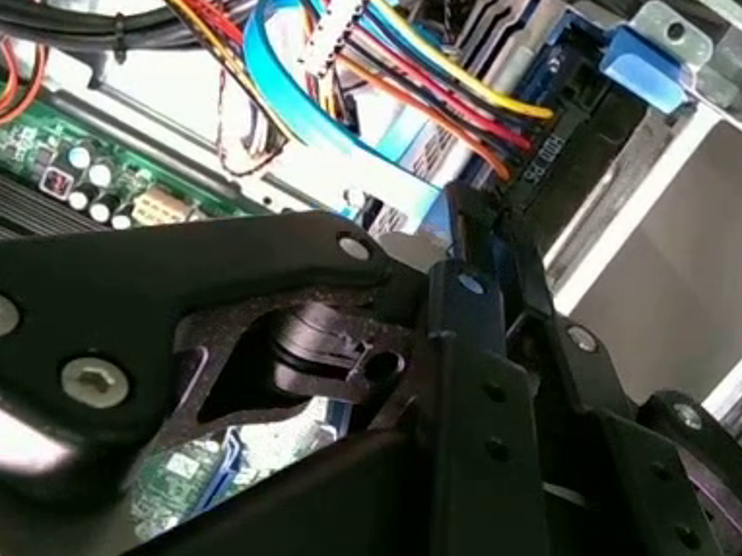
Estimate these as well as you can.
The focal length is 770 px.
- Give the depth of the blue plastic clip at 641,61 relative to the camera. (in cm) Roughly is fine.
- 15 cm
